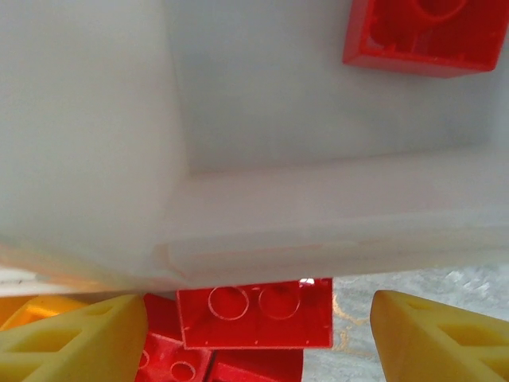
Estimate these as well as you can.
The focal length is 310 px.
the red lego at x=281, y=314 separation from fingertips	0.8 centimeters.
